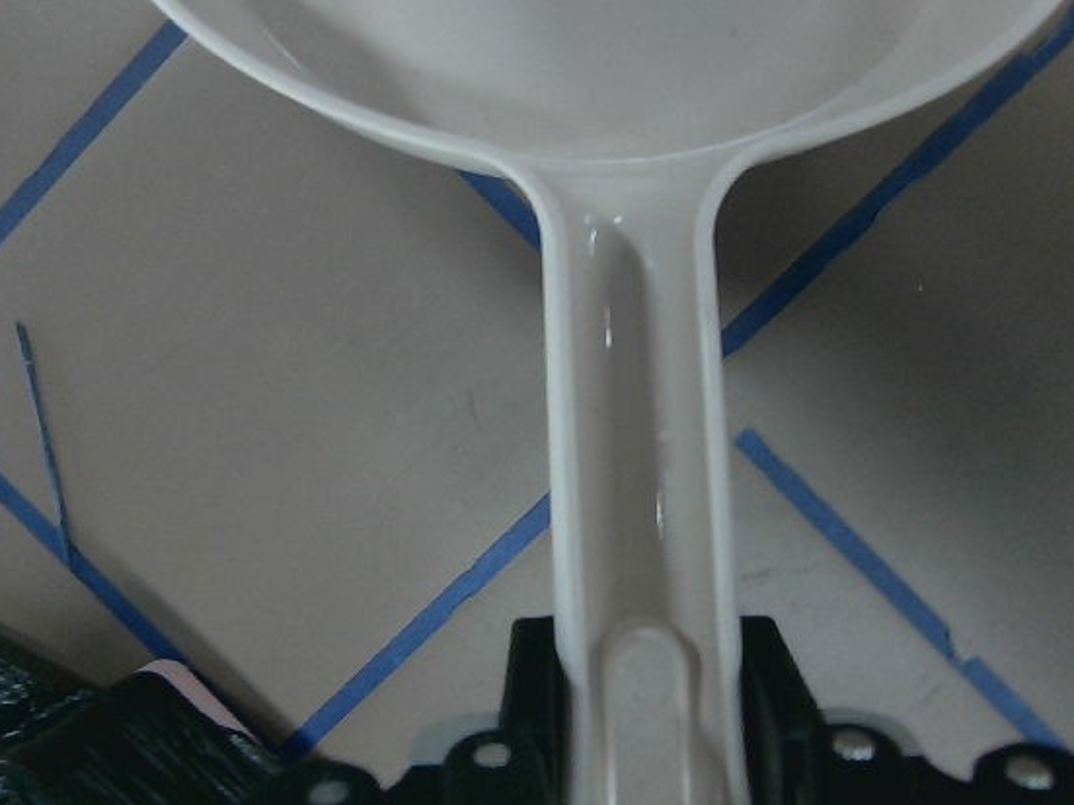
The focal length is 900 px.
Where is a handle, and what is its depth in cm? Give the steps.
Position in the image: (648, 624)
Edge pixels: (554, 499), (728, 493)
Apparent size = √((728 − 554)² + (499 − 493)²) = 174 px
True size ≈ 2.8 cm
Depth = focal length × true size ÷ apparent size = 900 × 2.8 ÷ 174 = 14.5 cm
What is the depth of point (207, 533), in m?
0.375
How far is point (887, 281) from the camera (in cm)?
34.6
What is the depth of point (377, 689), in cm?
37.6
